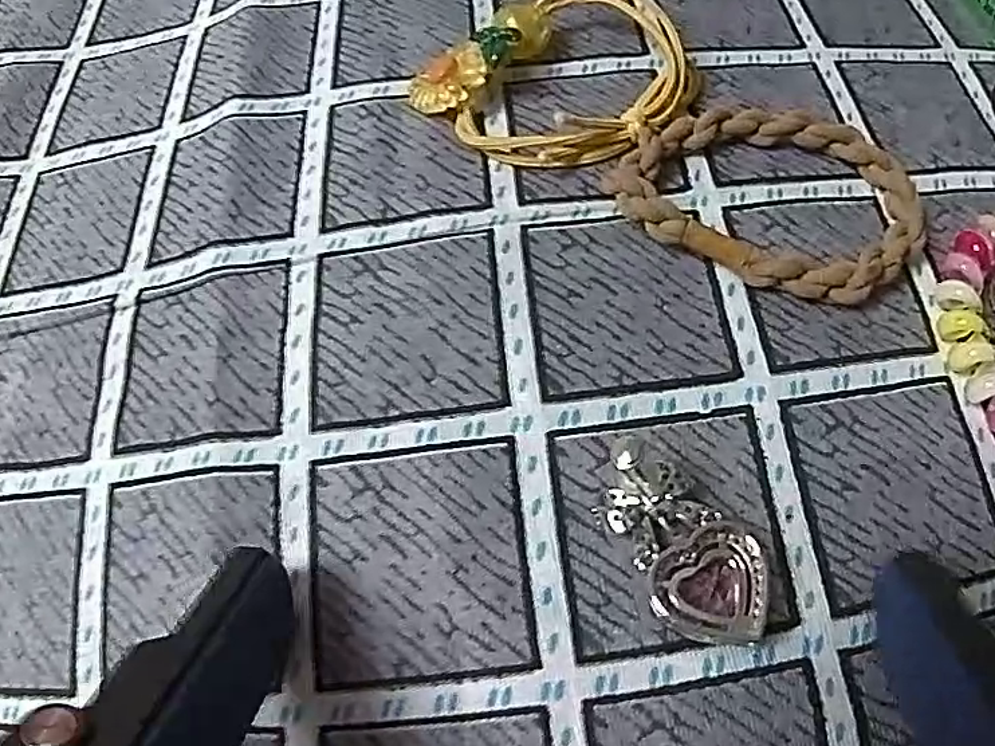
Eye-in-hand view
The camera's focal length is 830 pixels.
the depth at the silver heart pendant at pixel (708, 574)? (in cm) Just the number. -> 11.8
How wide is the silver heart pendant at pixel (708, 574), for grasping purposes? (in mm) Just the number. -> 17
